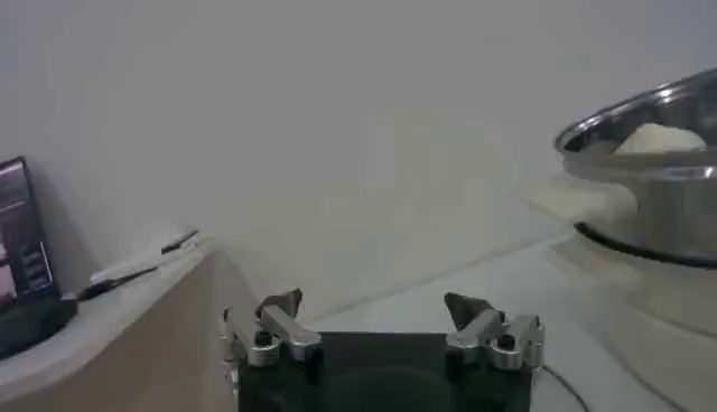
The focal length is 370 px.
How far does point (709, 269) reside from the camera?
21.9cm

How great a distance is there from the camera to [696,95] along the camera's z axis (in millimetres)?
376

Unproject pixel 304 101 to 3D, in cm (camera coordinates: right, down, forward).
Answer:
(-8.2, -16.6, 58.4)

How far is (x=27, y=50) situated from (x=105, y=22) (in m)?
0.134

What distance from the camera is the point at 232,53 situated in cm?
56.9

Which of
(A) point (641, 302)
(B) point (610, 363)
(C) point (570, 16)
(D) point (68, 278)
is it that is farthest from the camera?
(D) point (68, 278)

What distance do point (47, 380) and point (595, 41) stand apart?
797 millimetres

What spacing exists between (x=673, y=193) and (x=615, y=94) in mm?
465

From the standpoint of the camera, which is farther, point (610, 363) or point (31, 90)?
point (31, 90)

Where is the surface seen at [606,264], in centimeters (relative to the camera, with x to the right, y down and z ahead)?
(19.0, 4.4, 27.9)

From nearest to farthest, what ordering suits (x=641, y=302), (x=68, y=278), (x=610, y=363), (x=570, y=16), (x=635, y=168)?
1. (x=635, y=168)
2. (x=641, y=302)
3. (x=610, y=363)
4. (x=570, y=16)
5. (x=68, y=278)

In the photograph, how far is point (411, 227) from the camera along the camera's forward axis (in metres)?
0.633

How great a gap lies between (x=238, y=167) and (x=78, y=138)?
26.2cm

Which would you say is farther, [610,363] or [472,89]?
[472,89]

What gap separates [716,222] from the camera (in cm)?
21.0

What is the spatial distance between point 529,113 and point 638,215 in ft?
1.278

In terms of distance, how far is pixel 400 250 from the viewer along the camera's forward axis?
0.642 meters

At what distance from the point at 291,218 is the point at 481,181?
1.062 ft

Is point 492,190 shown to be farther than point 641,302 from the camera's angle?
Yes

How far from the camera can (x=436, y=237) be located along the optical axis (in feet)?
2.090

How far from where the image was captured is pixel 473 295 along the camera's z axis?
0.560 meters

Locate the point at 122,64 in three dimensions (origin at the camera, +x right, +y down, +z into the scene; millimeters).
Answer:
(-366, -223, 574)

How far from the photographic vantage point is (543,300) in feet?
1.584
